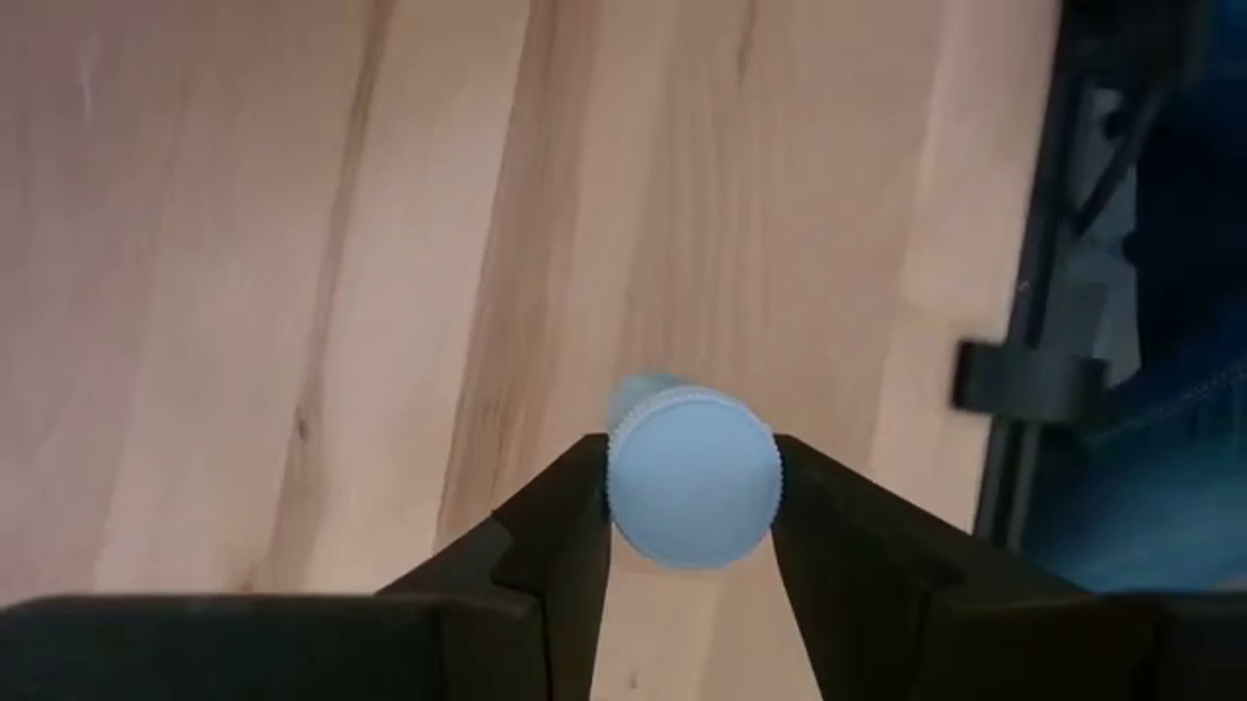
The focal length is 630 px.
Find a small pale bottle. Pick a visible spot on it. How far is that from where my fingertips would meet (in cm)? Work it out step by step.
Where the fingertips would meet: at (686, 466), depth ≈ 11.0 cm
Small pale bottle: at (694, 474), depth ≈ 10.0 cm
Ahead = object depth - fingertip depth = 10.0 - 11.0 = -1.0 cm
Right of the fingertips ≈ 0.0 cm
Down from the fingertips ≈ 0.0 cm
Straight-line distance = sqrt(ahead^2 + right^2 + down^2) = sqrt((-1.0)^2 + 0.0^2 + 0.0^2) = 1.0 cm
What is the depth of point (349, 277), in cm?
19.4
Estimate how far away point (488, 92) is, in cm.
20.0
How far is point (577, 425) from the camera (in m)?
0.20
